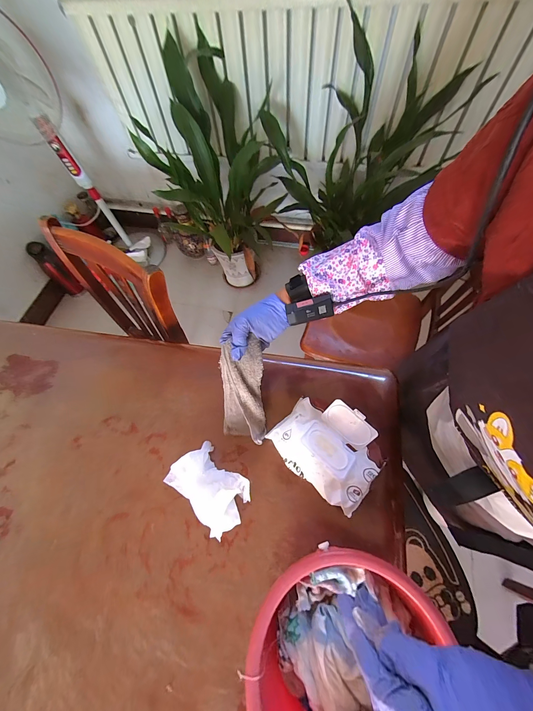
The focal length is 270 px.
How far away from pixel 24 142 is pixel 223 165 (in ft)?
2.49

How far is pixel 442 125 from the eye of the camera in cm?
86.6

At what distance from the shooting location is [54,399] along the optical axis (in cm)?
59.6

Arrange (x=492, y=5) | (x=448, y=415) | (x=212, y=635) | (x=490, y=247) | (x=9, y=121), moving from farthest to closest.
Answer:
1. (x=9, y=121)
2. (x=492, y=5)
3. (x=212, y=635)
4. (x=448, y=415)
5. (x=490, y=247)

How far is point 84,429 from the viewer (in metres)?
0.57

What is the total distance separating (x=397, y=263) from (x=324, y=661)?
0.47 metres

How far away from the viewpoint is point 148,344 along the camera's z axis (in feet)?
2.15

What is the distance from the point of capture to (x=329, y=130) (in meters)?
1.05

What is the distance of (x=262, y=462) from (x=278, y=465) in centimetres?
3.1

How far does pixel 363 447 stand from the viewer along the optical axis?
0.46 meters

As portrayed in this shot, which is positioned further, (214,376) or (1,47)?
(1,47)

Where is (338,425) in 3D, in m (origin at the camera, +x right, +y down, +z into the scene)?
(0.126, 0.124, 0.474)

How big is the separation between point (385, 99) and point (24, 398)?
1.39 m

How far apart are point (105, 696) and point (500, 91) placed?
173.5 cm

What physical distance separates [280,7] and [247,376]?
92.7cm

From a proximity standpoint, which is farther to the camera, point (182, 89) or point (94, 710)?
point (182, 89)

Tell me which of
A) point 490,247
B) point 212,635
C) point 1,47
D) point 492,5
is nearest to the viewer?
point 490,247

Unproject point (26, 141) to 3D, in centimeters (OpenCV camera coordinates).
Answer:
(-92.1, -82.0, 103.7)

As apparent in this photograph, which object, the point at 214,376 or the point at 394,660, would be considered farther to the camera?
the point at 214,376

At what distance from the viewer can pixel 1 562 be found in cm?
47.2

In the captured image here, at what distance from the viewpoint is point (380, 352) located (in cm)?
92.6

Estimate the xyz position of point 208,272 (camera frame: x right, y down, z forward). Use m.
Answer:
(-0.358, -0.507, 1.656)

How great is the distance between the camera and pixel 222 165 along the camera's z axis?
4.081 feet
